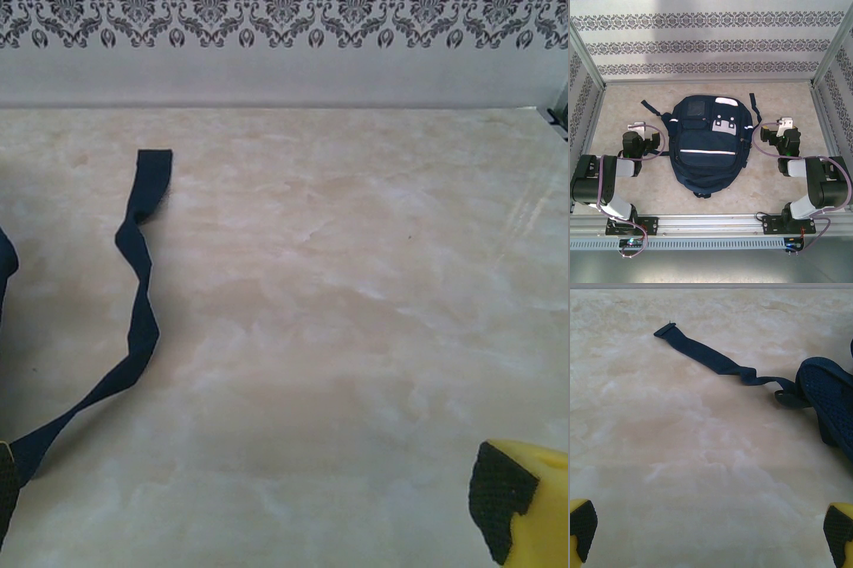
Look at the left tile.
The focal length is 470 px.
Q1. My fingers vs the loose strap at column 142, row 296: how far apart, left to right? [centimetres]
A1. 5.2 centimeters left

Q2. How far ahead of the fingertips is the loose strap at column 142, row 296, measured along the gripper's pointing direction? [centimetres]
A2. 14.4 centimeters

